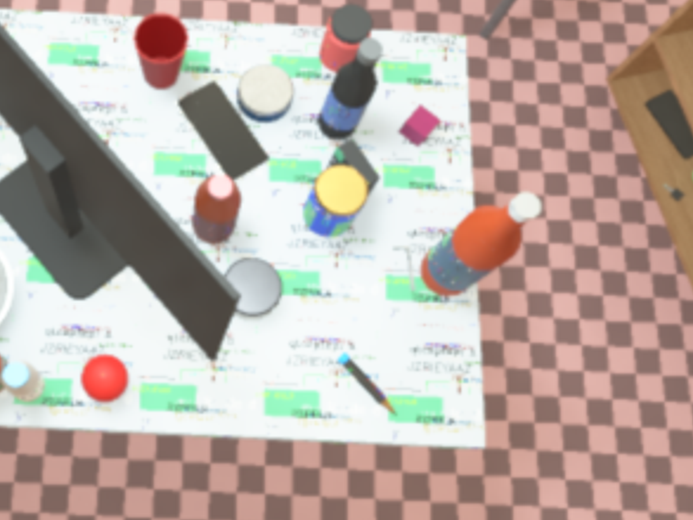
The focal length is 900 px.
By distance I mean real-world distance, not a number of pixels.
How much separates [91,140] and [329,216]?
0.47 metres

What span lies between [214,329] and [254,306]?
264mm

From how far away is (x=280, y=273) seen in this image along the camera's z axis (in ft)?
4.25

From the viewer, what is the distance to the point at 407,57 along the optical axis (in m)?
1.43

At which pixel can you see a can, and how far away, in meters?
(266, 93), 1.325 meters

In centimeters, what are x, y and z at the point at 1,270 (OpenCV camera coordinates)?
(-47.5, 1.5, 119.0)

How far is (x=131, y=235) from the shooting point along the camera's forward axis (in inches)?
38.87

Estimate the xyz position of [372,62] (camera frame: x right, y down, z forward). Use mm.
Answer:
(32, -251, 1161)

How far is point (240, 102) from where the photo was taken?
1.32 meters

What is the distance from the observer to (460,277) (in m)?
1.24

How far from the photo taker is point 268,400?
124.3 cm

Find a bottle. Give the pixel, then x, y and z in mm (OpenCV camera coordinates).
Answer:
[476,247], at (156, -17, 1145)

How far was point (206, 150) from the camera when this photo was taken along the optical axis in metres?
1.31

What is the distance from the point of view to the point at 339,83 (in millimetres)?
1226
